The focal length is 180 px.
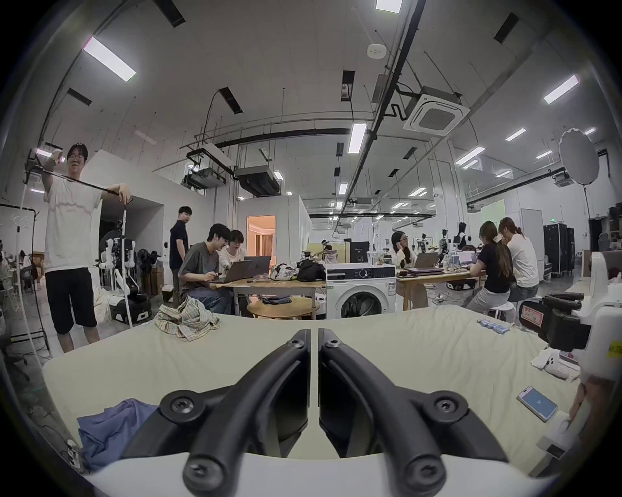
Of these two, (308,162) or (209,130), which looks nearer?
(209,130)

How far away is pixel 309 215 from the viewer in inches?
330.30

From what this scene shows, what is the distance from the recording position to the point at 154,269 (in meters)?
3.52

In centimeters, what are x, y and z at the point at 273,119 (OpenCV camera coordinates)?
(-116.3, -402.9, 475.9)

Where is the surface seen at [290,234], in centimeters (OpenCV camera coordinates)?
(-72.7, -51.3, 648.2)

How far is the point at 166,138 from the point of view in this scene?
452.7 cm

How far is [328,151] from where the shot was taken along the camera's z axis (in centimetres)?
701.4

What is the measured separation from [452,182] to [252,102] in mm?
7206

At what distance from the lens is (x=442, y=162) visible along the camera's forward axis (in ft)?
17.34

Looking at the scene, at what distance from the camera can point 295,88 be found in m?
3.62

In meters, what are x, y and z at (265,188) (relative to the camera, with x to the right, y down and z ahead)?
(-1.535, -2.042, 5.897)

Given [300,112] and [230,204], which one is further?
[230,204]

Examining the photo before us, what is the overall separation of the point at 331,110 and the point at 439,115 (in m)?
3.39

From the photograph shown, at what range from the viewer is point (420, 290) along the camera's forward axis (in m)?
1.89

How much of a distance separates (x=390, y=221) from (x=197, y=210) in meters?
8.05

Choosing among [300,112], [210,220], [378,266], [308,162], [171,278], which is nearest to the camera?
[378,266]

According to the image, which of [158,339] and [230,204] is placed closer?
[158,339]

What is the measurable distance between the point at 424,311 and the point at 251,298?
176.4 centimetres

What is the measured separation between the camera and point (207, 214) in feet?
18.66

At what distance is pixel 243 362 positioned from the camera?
0.56 metres

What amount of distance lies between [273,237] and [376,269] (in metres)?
5.57

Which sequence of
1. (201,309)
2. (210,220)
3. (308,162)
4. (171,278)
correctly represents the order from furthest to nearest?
(308,162), (210,220), (171,278), (201,309)

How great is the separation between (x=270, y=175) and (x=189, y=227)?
9.861 feet
